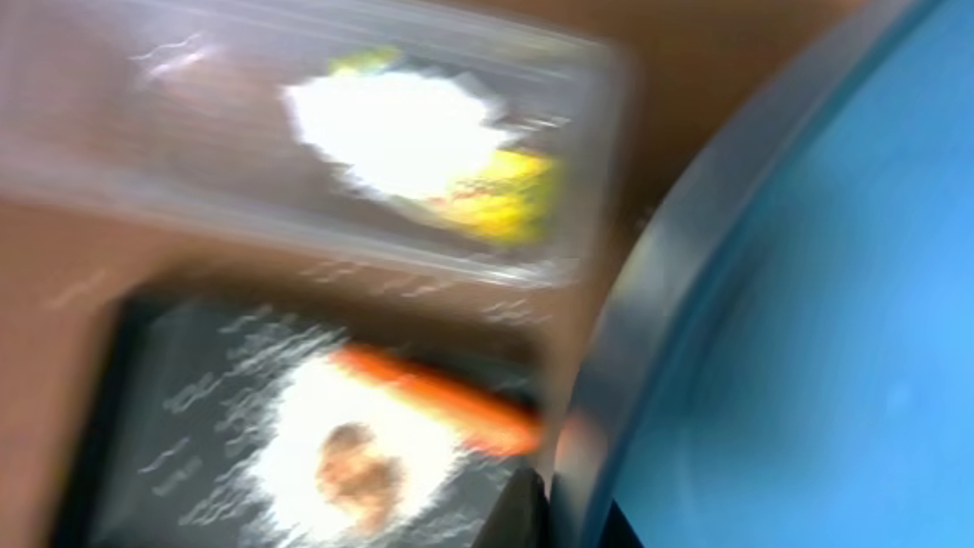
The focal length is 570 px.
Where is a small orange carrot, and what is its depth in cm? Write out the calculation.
Pixel: (500, 428)
Endpoints: (342, 347), (534, 448)
Size in pixels = √((534 - 342)² + (448 - 347)²) = 217 px
Real size ≈ 14.1 cm
Depth = focal length · real size / size in pixels = 570 · 14.1 / 217 = 37.0 cm
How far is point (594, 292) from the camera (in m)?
0.382
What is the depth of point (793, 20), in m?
0.410
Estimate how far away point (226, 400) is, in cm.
36.1
